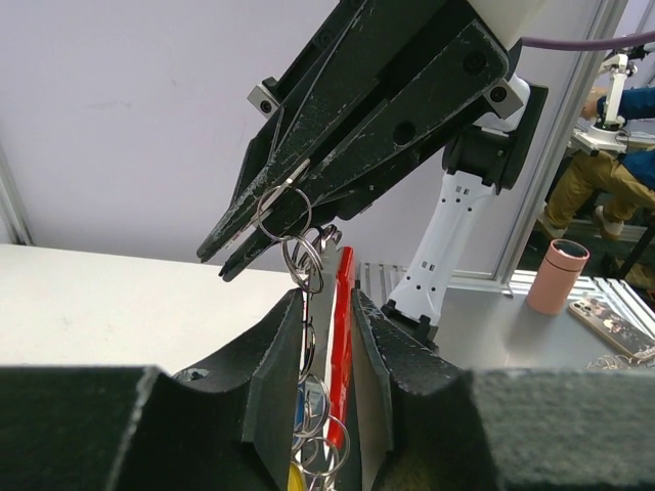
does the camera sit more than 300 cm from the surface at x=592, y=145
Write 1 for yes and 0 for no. 0
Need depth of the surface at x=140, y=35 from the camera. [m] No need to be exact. Around 0.64 m.
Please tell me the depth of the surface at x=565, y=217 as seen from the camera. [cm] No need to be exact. Approximately 203 cm.
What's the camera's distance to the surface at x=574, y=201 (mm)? The camera is 1963 mm from the surface at x=574, y=201.
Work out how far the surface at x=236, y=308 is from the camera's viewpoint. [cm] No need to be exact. Approximately 70 cm.
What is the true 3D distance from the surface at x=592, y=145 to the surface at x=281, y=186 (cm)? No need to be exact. Estimated: 202 cm.
